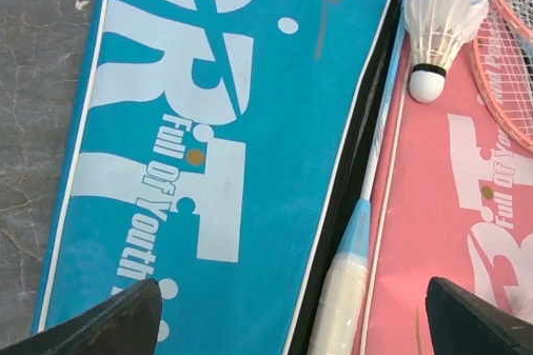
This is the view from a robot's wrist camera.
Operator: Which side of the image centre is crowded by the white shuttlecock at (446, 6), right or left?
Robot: Right
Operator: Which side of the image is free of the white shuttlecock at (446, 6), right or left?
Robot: Left
